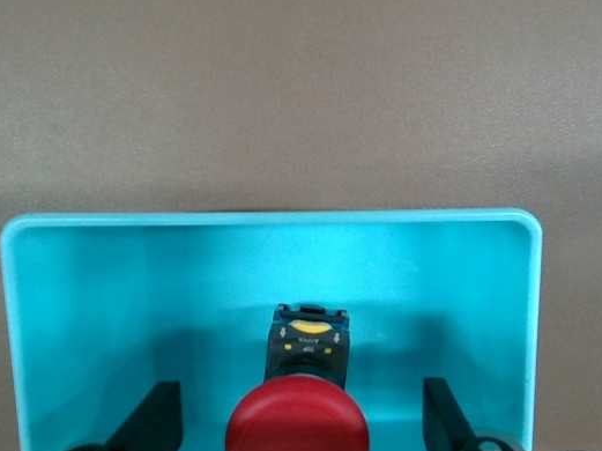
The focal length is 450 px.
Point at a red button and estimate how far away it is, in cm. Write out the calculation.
Location: (298, 435)
Opposite edges: (227, 435), (368, 435)
Size in the image = 368 - 227 = 141 px
True size ~ 3.6 cm
Distance from the camera = focal length * true size / size in the image = 450 * 3.6 / 141 = 11.5 cm
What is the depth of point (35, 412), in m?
0.120
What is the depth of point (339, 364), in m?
0.147
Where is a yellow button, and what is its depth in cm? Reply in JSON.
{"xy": [309, 327], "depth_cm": 15.0}
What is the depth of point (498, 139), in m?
0.183
